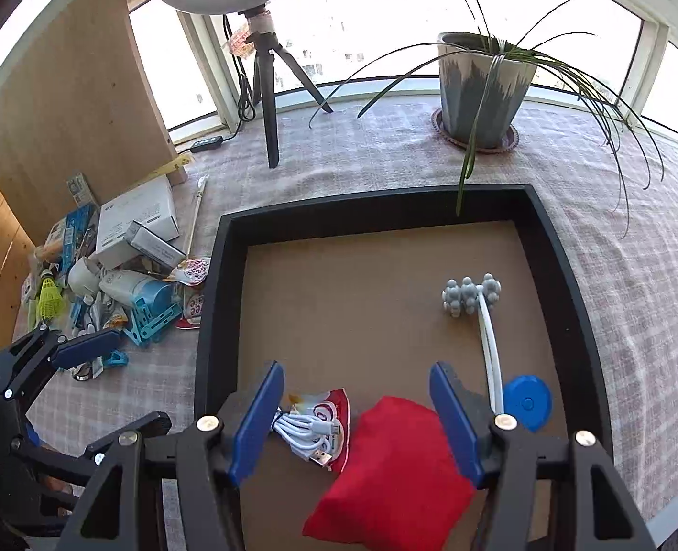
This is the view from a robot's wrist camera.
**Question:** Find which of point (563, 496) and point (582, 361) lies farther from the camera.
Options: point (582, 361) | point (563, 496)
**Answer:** point (582, 361)

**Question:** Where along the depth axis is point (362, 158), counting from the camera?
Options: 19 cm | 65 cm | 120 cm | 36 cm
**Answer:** 36 cm

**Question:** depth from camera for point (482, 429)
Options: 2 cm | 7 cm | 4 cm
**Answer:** 7 cm

